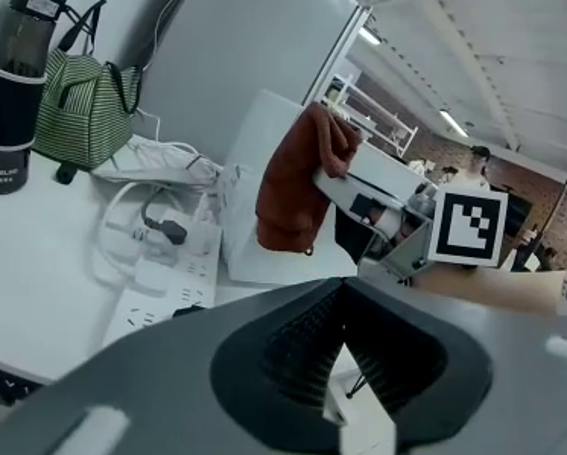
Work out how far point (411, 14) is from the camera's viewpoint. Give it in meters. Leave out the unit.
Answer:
1.78
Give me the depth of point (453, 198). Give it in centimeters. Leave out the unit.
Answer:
15
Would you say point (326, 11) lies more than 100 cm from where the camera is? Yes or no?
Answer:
No.
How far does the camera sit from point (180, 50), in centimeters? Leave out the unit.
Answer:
50
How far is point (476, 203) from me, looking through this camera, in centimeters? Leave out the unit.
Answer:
15
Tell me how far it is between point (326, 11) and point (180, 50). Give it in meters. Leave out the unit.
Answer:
0.50
